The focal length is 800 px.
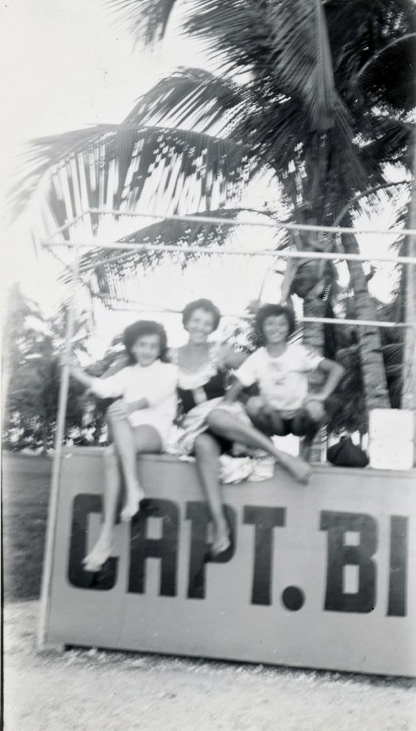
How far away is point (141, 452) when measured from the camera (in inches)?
134

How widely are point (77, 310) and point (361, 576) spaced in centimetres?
252

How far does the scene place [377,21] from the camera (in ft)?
16.0

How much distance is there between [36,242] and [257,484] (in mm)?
1765

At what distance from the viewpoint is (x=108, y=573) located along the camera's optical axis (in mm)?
3398

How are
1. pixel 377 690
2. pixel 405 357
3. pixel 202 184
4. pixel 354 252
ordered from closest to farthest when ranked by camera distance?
pixel 377 690
pixel 405 357
pixel 202 184
pixel 354 252

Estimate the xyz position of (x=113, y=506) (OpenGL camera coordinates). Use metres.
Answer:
(-0.39, -0.58, -3.31)

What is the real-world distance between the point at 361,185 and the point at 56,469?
2.95 metres

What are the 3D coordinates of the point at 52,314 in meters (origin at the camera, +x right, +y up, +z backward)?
(-0.99, 0.33, -5.08)

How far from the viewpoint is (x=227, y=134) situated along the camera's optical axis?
501 cm

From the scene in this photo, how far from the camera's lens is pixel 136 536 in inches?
133

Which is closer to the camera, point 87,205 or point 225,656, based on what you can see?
point 225,656

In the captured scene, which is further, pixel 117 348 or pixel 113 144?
pixel 117 348

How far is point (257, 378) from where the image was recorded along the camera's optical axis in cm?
349

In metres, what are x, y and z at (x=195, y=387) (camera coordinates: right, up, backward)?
(-0.05, -0.09, -3.46)

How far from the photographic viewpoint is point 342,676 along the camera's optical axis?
324 centimetres

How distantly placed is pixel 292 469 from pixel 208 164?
234cm

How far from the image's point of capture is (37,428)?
5211mm

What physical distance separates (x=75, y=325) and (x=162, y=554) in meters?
2.11

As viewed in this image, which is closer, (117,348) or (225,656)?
(225,656)

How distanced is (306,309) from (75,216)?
1.78m

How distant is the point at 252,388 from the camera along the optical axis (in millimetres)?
4422

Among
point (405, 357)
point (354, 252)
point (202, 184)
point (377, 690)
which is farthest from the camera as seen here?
point (354, 252)
